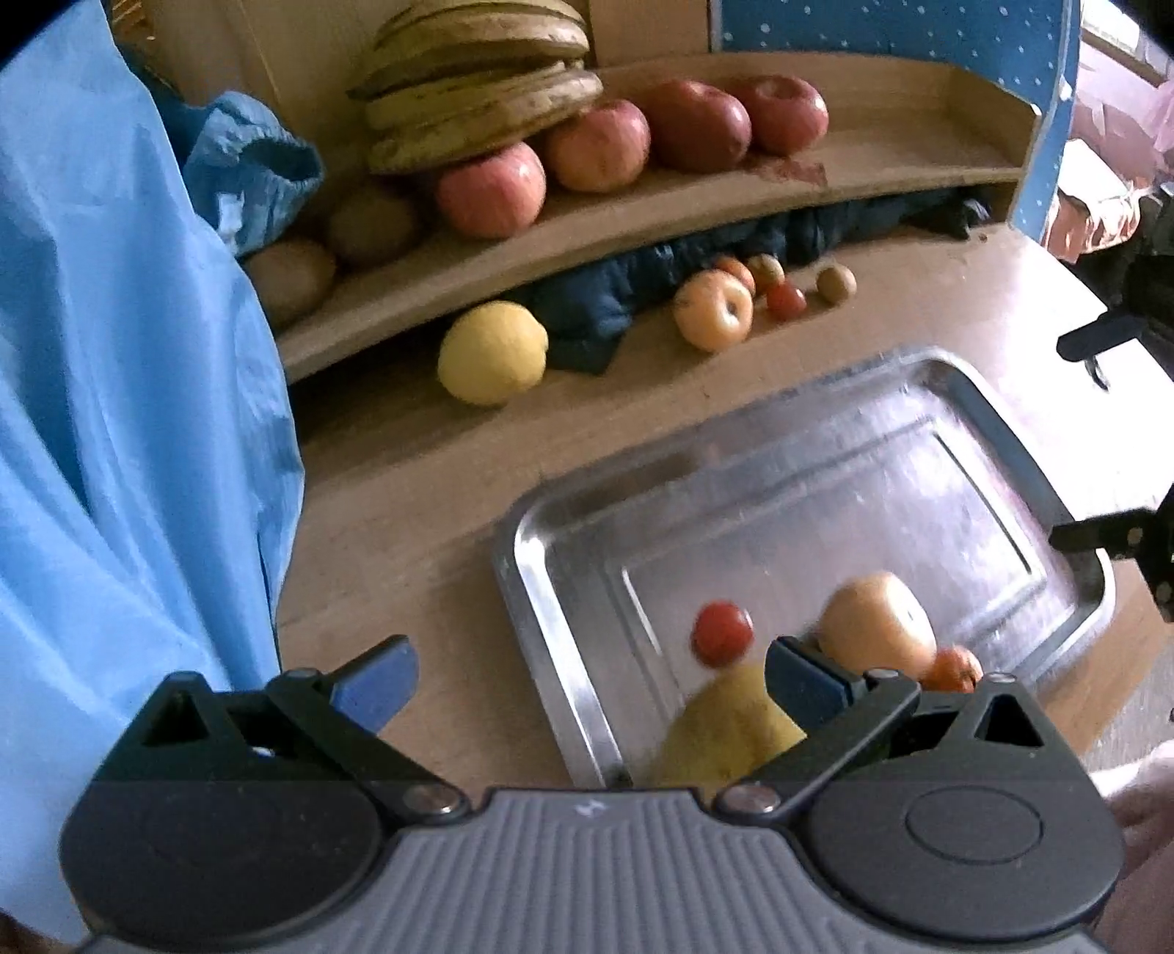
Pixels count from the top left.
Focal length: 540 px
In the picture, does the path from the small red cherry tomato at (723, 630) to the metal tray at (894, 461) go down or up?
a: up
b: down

a

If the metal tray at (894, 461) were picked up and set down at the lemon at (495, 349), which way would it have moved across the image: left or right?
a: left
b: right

a

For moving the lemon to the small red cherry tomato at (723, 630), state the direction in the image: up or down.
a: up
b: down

b

